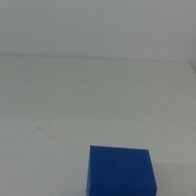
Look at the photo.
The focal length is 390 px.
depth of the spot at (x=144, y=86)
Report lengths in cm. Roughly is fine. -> 57 cm
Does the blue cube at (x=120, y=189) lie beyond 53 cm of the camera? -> no
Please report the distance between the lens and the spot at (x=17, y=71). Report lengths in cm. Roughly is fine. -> 58 cm
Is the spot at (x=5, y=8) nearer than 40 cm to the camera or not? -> no
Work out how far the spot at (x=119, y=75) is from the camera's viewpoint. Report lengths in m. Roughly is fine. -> 0.60 m
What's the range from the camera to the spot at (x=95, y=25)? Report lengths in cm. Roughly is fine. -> 63 cm
